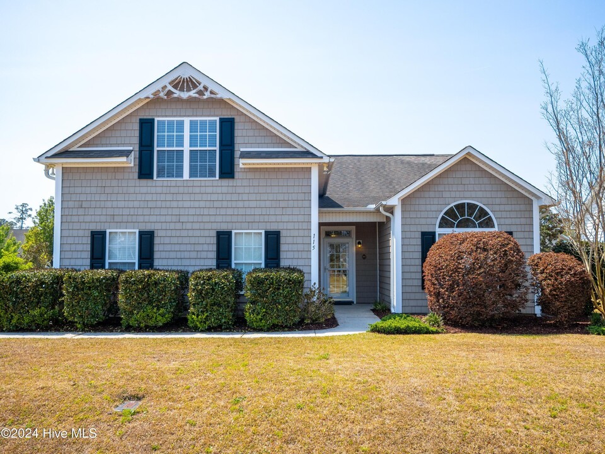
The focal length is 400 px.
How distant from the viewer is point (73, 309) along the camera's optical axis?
27.5 feet

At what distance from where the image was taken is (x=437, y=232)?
10250 mm

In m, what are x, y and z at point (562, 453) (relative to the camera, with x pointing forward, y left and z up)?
(3.38, -2.18, -1.90)

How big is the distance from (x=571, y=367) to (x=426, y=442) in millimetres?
3117

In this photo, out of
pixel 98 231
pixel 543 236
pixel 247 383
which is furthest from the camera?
pixel 543 236

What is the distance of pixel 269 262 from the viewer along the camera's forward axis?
9836 mm

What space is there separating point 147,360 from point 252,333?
2.58m

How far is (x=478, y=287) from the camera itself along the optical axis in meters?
8.20

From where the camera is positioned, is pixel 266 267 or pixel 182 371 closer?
pixel 182 371

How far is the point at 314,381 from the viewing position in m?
4.81

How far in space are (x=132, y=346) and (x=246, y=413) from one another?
3615mm

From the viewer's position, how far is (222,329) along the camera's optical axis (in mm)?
8414

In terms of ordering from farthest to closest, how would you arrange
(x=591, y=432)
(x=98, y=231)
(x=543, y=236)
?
1. (x=543, y=236)
2. (x=98, y=231)
3. (x=591, y=432)

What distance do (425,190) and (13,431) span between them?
9215 mm

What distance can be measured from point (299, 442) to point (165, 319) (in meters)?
5.55

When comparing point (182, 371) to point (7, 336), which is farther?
point (7, 336)

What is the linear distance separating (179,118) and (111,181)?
2318 millimetres

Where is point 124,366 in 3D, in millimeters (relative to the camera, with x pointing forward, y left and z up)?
(5488, 2430, -1905)

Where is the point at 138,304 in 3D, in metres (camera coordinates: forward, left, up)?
(8.30, 3.39, -1.59)

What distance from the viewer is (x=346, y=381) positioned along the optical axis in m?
4.84

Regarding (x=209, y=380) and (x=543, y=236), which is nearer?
(x=209, y=380)

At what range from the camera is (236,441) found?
3.54 metres

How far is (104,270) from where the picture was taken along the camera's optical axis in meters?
8.96
